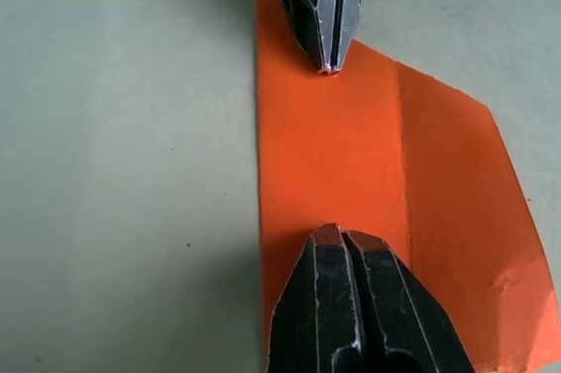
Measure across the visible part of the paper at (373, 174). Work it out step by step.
True span ≈ 7.7 cm
Edge pixels: (259, 177), (513, 171)
Span in pixels = √((513 - 259)² + (177 - 171)²) = 254 px
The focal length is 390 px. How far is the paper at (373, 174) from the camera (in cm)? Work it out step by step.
Depth = focal length × true span / span in pixels = 390 × 7.7 / 254 = 11.8 cm
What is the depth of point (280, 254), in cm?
10.3
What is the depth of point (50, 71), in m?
0.119
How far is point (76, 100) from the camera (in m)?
0.116
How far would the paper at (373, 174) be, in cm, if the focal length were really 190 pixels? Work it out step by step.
Depth = focal length × true span / span in pixels = 190 × 7.7 / 254 = 5.8 cm
